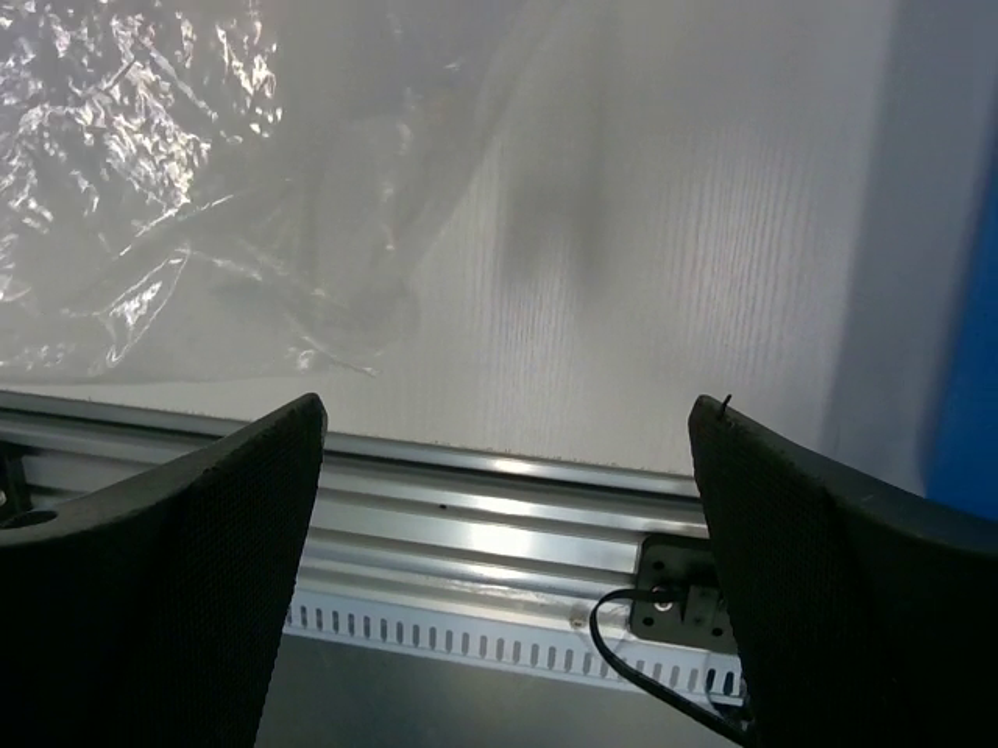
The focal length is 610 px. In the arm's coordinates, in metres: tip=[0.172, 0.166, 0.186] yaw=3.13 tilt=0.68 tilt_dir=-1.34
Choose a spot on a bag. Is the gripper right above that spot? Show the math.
Bag: pixel (172, 172)
Going straight down, the gripper lands at: (572, 329)
Error right in the picture ≈ -0.220 m
Error up in the picture ≈ 0.085 m
Picture right, in the arm's axes = (cos(yaw), sin(yaw)) = (cos(3.13), sin(3.13)) = (-1.000, 0.012)
Picture up, in the arm's axes = (-sin(yaw), cos(yaw)) = (-0.012, -1.000)
Move = error right * picture right + error up * picture up = -0.220 * (-1.000, 0.012) + 0.085 * (-0.012, -1.000) = (0.219, -0.088) m
Target = tip + move = (0.172, 0.166) + (0.219, -0.088) = (0.391, 0.078) m
Length of the move = sqrt(0.219^2 + (-0.088)^2) = 0.236 m
Lined up (within 0.02 m)? 0.236 >= 0.02, so no
